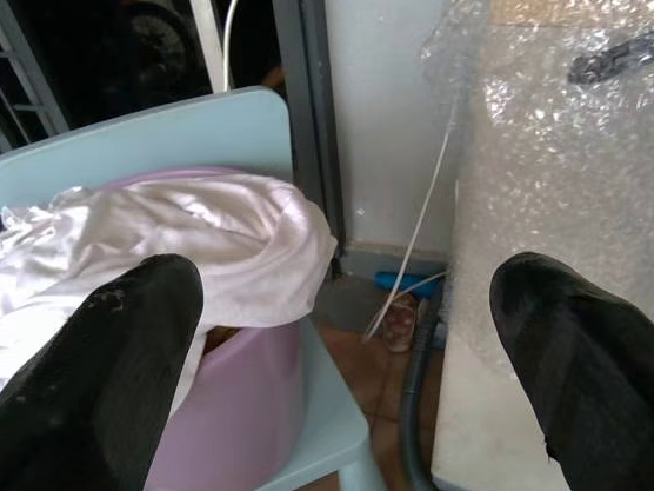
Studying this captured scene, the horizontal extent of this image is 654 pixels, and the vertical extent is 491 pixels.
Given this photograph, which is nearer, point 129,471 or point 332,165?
point 129,471

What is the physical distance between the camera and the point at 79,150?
0.570 m

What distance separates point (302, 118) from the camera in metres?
0.989

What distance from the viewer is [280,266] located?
0.387m

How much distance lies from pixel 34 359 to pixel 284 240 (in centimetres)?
33.3

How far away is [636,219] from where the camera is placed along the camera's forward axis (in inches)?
12.98

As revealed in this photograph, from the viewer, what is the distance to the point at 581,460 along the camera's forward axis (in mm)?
74

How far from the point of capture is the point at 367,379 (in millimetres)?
1018

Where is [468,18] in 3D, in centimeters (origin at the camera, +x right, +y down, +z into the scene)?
(9.8, -15.7, 33.6)

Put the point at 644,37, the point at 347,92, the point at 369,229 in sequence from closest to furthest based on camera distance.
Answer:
the point at 644,37 < the point at 347,92 < the point at 369,229

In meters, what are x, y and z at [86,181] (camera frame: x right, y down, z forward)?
(-0.294, -0.078, 0.584)

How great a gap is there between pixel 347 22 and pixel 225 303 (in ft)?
2.370

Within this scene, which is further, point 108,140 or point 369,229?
point 369,229

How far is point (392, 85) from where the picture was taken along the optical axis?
944mm

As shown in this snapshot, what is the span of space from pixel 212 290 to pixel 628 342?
31.1 cm

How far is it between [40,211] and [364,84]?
712 millimetres

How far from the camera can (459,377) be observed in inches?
22.72

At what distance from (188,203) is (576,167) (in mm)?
299

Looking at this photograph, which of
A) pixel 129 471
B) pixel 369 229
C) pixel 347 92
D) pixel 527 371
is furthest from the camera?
pixel 369 229

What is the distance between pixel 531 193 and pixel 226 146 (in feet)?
1.322

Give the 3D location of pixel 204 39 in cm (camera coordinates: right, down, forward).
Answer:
(-27.8, -46.4, 108.6)

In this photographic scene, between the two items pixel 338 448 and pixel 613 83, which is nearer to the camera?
pixel 613 83

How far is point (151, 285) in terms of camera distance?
0.266ft
